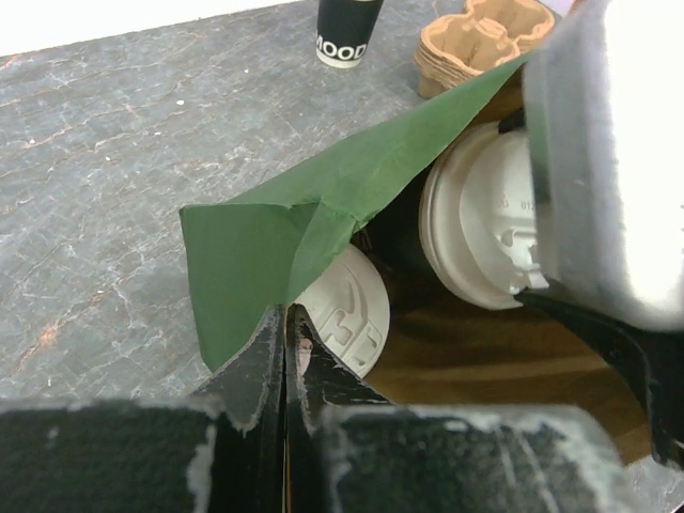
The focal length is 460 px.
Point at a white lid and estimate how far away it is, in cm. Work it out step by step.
Pixel: (479, 224)
Edge pixels: (467, 136), (490, 308)
Size in pixels = sqrt((490 - 467)^2 + (308 - 136)^2) = 174 px
Physical size ≈ 7.6 cm
Distance = focal length * physical size / size in pixels = 460 * 7.6 / 174 = 20.1 cm
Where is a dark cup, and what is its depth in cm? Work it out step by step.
Pixel: (353, 26)
Edge pixels: (318, 31), (371, 34)
Size in pixels = sqrt((371 - 318)^2 + (34 - 31)^2) = 53 px
Physical size ≈ 6.5 cm
Distance = focal length * physical size / size in pixels = 460 * 6.5 / 53 = 56.4 cm
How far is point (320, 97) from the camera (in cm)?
55.0
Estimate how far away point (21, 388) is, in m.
0.332
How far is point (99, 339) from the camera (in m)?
0.359
